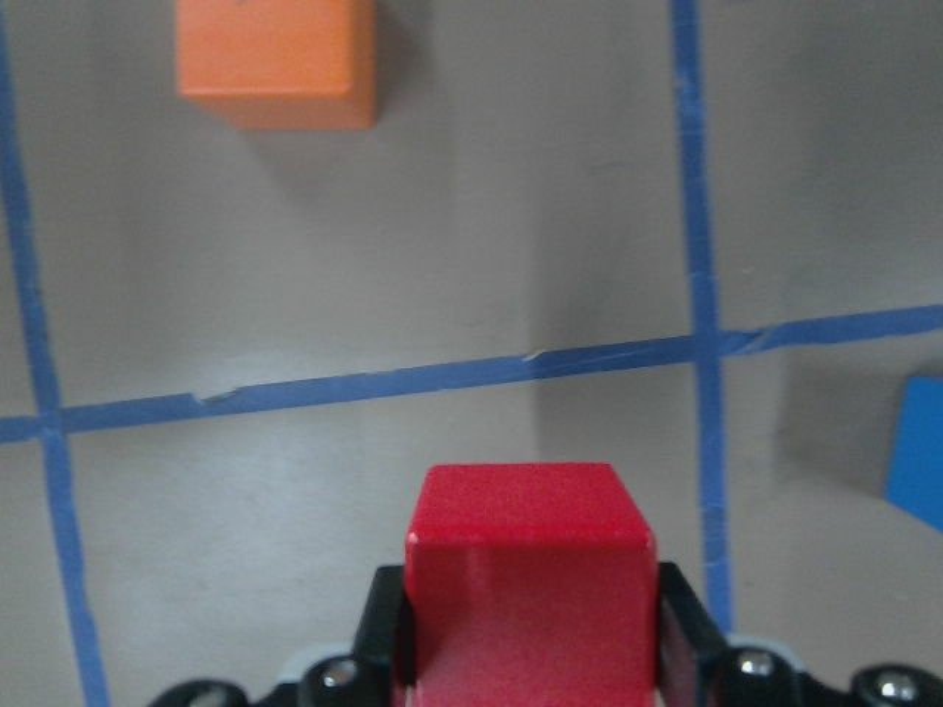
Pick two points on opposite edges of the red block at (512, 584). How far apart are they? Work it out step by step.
Real size ≈ 5.0 cm
Edges: (405, 584), (656, 584)
Size in the image = 656 - 405 = 251 px
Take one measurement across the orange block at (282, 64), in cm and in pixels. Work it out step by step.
Real size ≈ 6.2 cm
Edges: (177, 64), (374, 64)
Size in the image = 374 - 177 = 197 px
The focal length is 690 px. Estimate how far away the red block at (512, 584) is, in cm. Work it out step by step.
Depth = focal length × real size / size in the image = 690 × 5.0 / 251 = 13.7 cm
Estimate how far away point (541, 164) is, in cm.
24.4
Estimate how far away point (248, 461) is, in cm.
25.8
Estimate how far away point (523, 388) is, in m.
0.26
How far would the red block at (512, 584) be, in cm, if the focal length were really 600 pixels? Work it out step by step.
Depth = focal length × real size / size in the image = 600 × 5.0 / 251 = 12.0 cm
